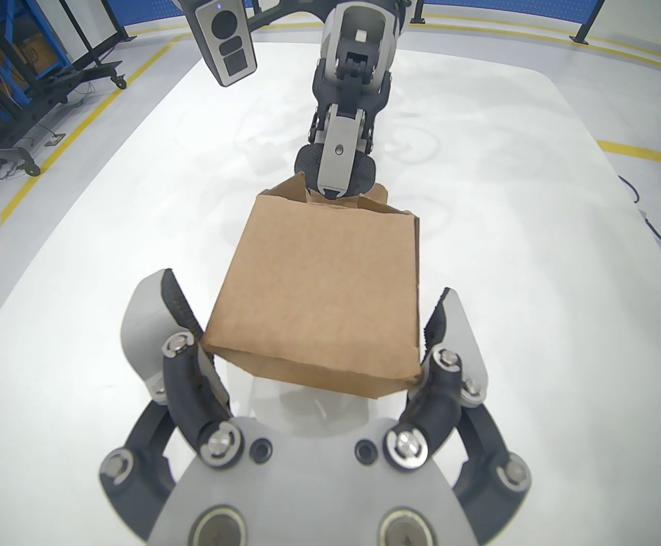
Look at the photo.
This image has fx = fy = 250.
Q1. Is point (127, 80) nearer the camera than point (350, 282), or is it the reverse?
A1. point (350, 282)

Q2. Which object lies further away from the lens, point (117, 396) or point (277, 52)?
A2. point (277, 52)

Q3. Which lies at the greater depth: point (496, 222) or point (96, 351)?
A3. point (496, 222)

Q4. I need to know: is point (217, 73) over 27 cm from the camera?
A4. No.

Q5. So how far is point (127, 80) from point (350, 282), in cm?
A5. 279

